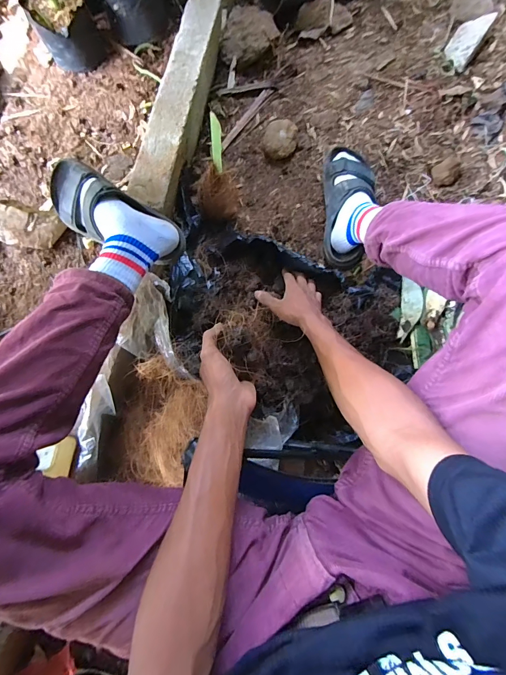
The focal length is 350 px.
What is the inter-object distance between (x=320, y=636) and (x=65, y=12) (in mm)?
1252

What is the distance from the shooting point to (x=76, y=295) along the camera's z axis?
0.457 m

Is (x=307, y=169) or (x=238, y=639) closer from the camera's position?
(x=238, y=639)

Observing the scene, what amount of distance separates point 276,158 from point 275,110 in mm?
158

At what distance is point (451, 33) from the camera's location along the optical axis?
2.940ft

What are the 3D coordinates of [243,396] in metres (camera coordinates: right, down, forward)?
(-0.013, 0.071, 0.444)

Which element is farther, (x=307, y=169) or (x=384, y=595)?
(x=307, y=169)

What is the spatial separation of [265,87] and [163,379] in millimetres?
800

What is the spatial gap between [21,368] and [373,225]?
22.51 inches

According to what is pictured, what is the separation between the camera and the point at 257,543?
1.402 ft

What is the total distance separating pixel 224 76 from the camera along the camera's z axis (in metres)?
0.868

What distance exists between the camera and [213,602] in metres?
0.342

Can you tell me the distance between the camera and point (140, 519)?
383mm

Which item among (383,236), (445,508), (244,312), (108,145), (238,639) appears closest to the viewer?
(445,508)

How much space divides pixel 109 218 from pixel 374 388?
0.460 m

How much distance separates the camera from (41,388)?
0.395 metres

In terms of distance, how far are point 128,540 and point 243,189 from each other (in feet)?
2.398

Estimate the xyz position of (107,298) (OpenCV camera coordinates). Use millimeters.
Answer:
(-207, -57, 483)

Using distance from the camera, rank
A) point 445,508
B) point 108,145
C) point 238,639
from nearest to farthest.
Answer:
1. point 445,508
2. point 238,639
3. point 108,145

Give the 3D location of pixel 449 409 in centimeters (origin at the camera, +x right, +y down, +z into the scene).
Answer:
(20.3, 7.3, 38.4)

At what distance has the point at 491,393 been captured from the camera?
1.137 feet

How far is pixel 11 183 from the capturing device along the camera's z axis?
82.2 centimetres

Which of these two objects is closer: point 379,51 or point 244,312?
point 244,312
